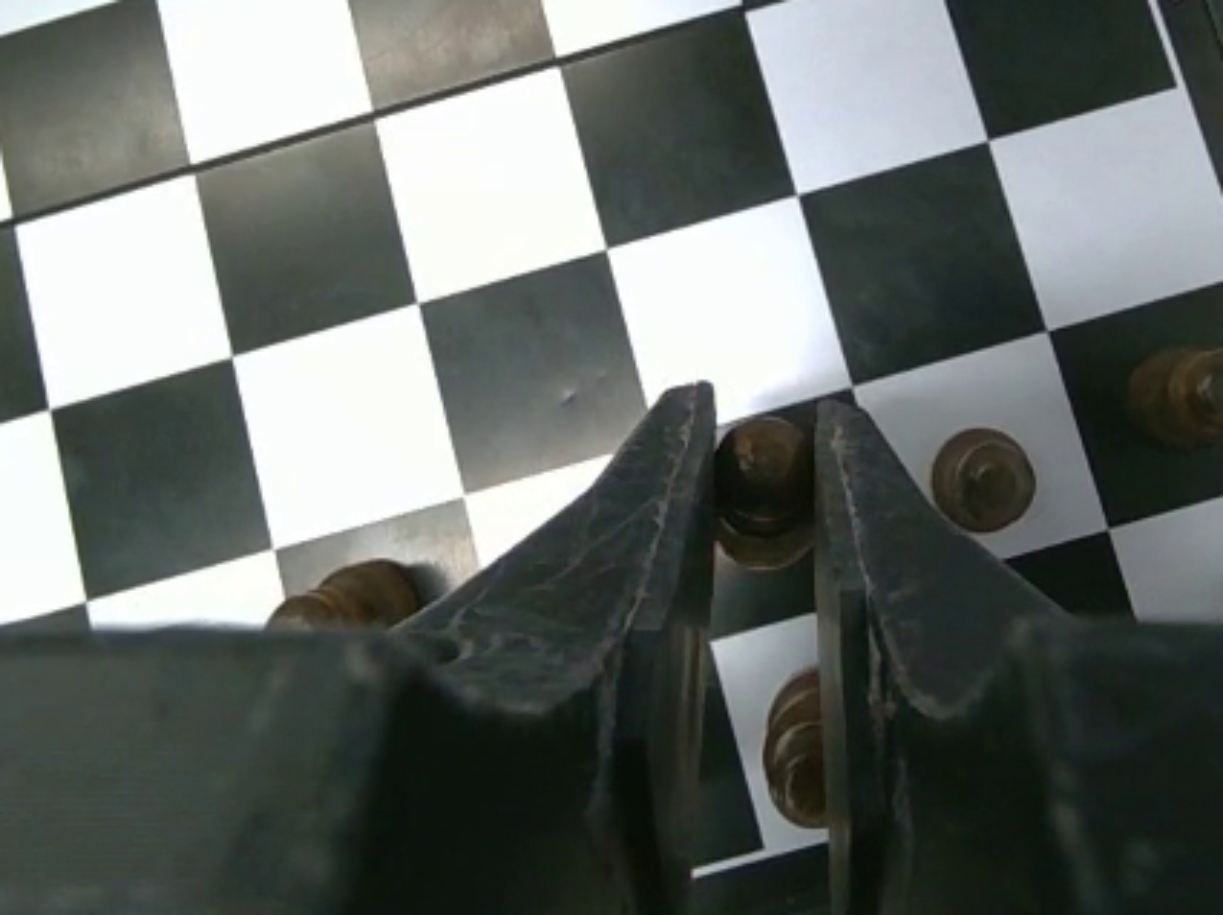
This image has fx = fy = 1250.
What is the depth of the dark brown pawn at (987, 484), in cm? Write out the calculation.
Actual size ~ 1.5 cm
Endpoints: (946, 443), (1019, 517)
Size in pixels = sqrt((1019 - 946)**2 + (517 - 443)**2) = 104 px
Depth = focal length * actual size / size in pixels = 1250 * 1.5 / 104 = 18.0 cm
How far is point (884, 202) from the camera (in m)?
0.198
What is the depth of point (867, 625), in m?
0.081
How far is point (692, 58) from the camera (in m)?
0.203
